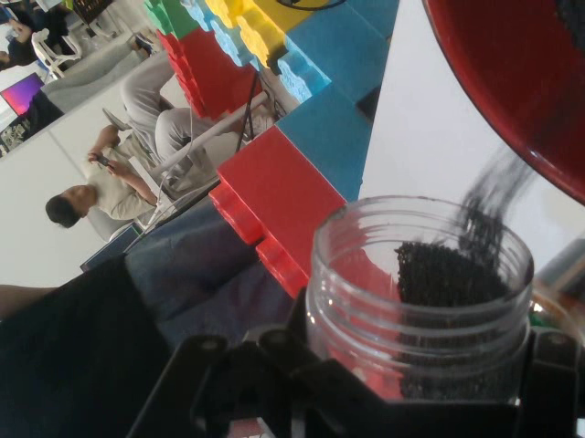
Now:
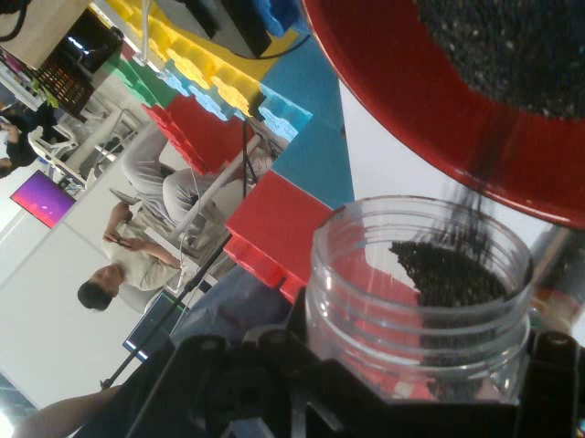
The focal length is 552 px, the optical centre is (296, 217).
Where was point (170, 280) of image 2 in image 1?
[142, 215]
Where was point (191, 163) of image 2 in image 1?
[192, 103]
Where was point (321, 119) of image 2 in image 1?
[338, 87]
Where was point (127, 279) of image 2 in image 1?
[99, 203]
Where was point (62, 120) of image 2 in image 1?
[71, 29]
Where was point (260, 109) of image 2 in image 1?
[280, 62]
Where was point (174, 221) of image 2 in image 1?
[160, 157]
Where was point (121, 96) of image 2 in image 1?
[135, 17]
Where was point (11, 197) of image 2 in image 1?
[1, 93]
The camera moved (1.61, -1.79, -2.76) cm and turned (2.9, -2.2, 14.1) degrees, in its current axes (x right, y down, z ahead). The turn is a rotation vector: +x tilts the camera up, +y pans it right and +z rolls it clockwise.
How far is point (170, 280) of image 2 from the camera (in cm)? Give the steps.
Match in image 1: (142, 215)
Lens distortion: small
Without the rotation = (142, 215) rotated by (-2.9, 2.2, -14.1) degrees = (172, 277)
Disparity in y = 277 - 280 = -3 px, too small to triangulate
Estimated depth ≈ 292.6 cm
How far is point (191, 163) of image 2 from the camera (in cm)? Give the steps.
Match in image 1: (192, 103)
Lens distortion: small
Without the rotation = (192, 103) rotated by (-2.9, 2.2, -14.1) degrees = (194, 158)
Disparity in y = 158 - 163 = -5 px, too small to triangulate
Estimated depth ≈ 240.3 cm
